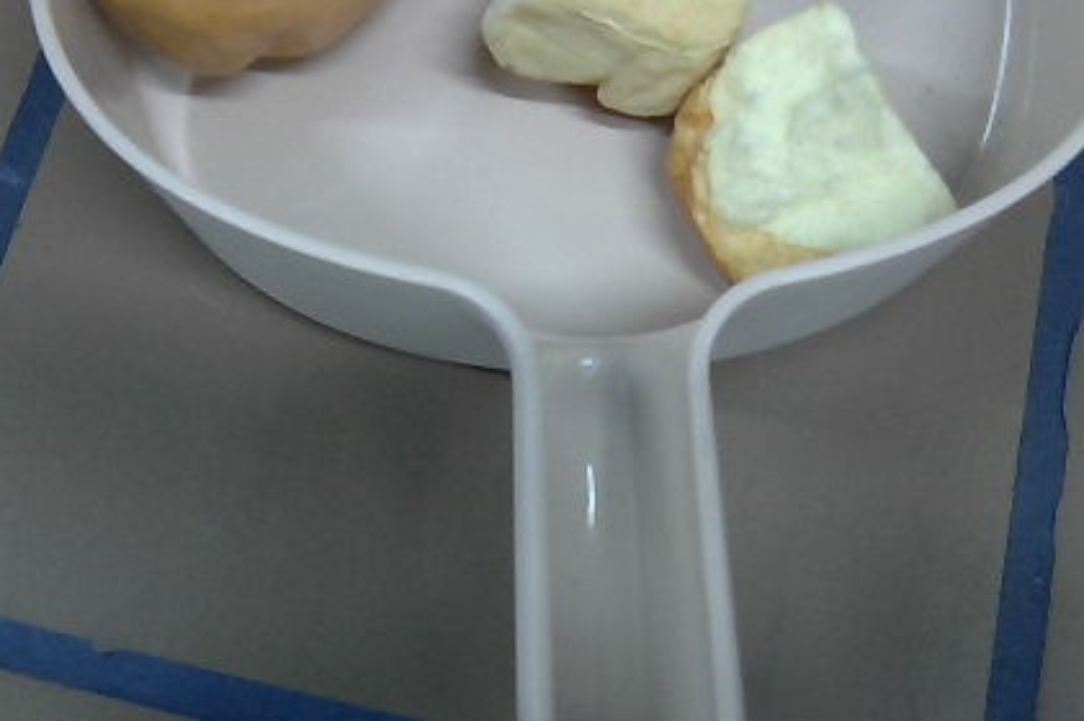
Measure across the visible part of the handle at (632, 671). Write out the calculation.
Real size ~ 2.5 cm
Endpoints: (520, 680), (738, 664)
Size in the image = sqrt((738 - 520)**2 + (680 - 664)**2) = 219 px
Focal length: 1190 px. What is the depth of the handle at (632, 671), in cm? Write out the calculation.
Distance = focal length * real size / size in the image = 1190 * 2.5 / 219 = 13.6 cm
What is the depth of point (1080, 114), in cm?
19.7
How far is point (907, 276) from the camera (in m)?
0.199
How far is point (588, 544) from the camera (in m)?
0.149
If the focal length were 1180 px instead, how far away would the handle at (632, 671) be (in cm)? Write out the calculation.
Distance = focal length * real size / size in the image = 1180 * 2.5 / 219 = 13.5 cm
